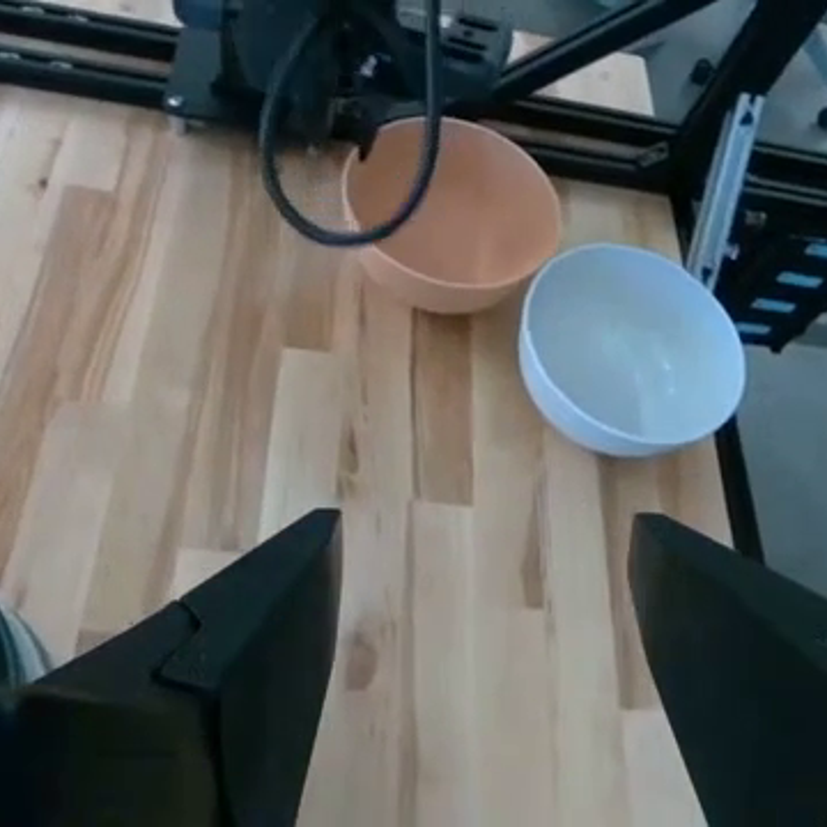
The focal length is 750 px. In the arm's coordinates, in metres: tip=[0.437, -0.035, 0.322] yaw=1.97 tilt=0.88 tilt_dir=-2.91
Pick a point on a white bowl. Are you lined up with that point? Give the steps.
White bowl: at (628, 336)
Going straight down, the gripper lands at: (331, 759)
Error right in the picture ~ 0.187 m
Error up in the picture ~ 0.271 m
Picture right, in the arm's axes = (cos(yaw), sin(yaw)) = (cos(1.97), sin(1.97)) = (-0.389, 0.921)
Picture up, in the arm's axes = (-sin(yaw), cos(yaw)) = (-0.921, -0.389)
Move = error right * picture right + error up * picture up = 0.187 * (-0.389, 0.921) + 0.271 * (-0.921, -0.389) = (-0.322, 0.067) m
New position = tip + move = (0.437, -0.035) + (-0.322, 0.067) = (0.115, 0.032) m
Distance to move = sqrt((-0.322)**2 + 0.067**2) = 0.329 m
Lined up (within 0.02 m)? 0.329 >= 0.02, so no
